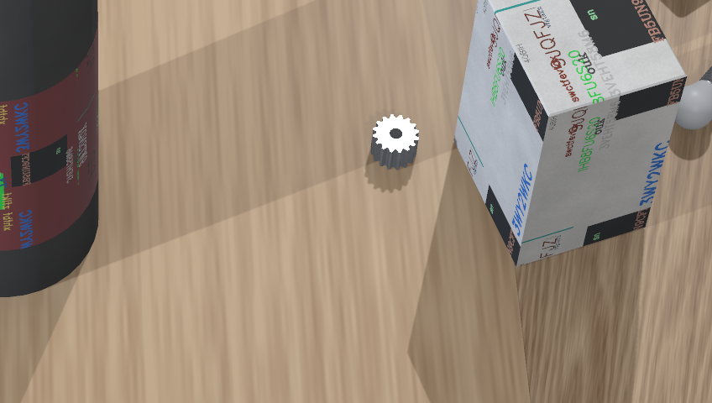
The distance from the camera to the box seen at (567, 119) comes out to 1.30 meters.
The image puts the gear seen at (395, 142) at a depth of 1.41 meters.
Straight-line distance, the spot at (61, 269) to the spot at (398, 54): 0.21 meters.
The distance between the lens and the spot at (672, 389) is 1.37 meters.
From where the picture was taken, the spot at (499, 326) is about 1.38 meters away.
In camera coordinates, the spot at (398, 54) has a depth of 1.46 meters.
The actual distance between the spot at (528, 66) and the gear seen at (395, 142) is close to 0.12 meters.
